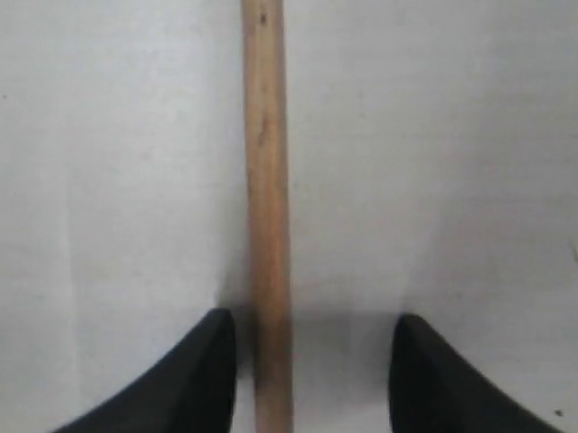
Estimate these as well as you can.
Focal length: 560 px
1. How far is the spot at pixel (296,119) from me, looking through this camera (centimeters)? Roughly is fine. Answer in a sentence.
In this image, the depth of the spot at pixel (296,119) is roughly 11 centimetres.
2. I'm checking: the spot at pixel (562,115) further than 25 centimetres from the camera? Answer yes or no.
No.
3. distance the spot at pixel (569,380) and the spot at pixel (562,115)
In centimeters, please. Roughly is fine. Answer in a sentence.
distance from the spot at pixel (569,380) to the spot at pixel (562,115) is roughly 6 centimetres
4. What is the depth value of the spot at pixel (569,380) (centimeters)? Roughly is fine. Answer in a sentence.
The range from the camera to the spot at pixel (569,380) is 12 centimetres.
